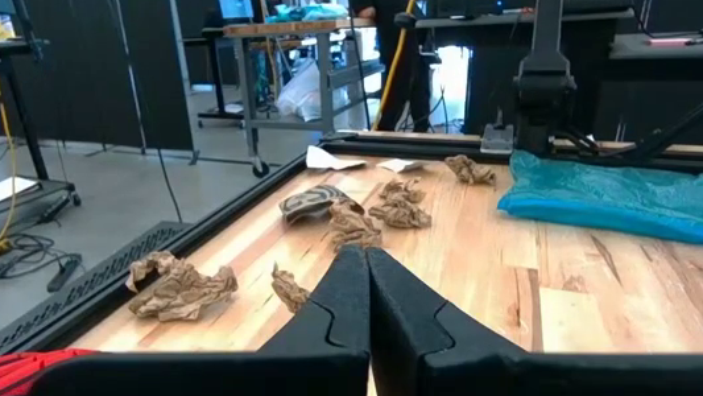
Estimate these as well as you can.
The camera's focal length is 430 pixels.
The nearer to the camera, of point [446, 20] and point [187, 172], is point [446, 20].
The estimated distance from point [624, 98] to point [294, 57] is 2.27 m.
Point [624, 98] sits 1.92 m from the camera.
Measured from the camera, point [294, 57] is 3.33 m away.
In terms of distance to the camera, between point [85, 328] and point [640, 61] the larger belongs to point [640, 61].
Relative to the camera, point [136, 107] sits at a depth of 3.41 m.
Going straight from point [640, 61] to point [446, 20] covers 0.45 m.
